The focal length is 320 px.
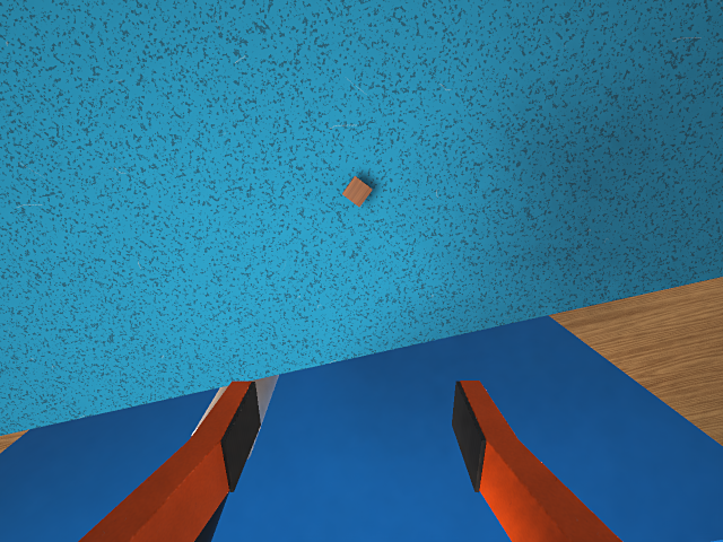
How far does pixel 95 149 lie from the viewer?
1.177 feet

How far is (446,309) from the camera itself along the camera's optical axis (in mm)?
432

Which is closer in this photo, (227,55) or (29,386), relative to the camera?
(227,55)

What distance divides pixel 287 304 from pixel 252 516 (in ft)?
1.422

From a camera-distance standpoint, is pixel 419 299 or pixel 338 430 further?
pixel 338 430

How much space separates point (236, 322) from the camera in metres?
0.429

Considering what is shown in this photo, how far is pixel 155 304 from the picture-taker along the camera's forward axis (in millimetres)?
418

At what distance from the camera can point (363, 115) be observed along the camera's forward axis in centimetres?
35.6

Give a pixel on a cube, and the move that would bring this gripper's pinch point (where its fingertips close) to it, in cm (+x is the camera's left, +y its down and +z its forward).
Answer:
(357, 191), offset (0.2, -13.9, 23.6)

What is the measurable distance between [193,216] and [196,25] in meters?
0.197

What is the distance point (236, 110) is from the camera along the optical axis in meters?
0.351

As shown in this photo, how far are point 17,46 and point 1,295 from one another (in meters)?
0.293

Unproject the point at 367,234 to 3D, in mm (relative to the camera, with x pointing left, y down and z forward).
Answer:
(-8, -46, 397)

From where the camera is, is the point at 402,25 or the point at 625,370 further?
the point at 625,370

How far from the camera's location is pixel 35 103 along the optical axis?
0.343 metres

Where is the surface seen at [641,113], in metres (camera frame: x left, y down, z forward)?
(-0.318, -0.179, 0.363)

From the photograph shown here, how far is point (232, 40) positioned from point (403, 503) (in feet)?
2.259

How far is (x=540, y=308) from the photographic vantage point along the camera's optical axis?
436 mm
